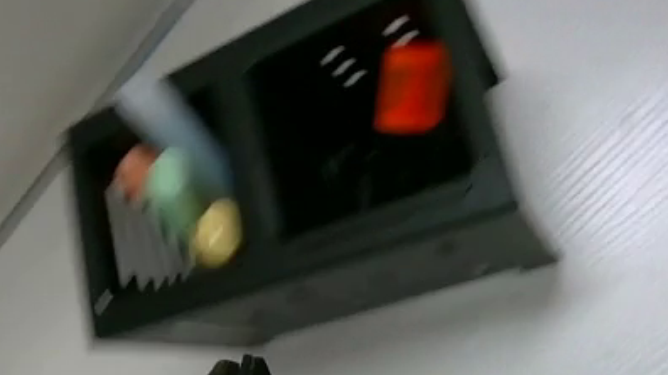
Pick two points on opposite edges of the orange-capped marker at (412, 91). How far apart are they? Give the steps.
Actual size ≈ 3.8 cm
Endpoints: (408, 133), (419, 39)
Size in the image = √((419 − 408)² + (133 − 39)²) = 95 px
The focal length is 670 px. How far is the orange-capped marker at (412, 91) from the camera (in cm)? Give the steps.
Depth = focal length × actual size / size in the image = 670 × 3.8 / 95 = 26.8 cm
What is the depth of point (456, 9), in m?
0.23
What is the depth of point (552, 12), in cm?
33.9
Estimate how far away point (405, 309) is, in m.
0.36
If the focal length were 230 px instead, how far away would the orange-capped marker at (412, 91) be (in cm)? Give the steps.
Depth = focal length × actual size / size in the image = 230 × 3.8 / 95 = 9.2 cm
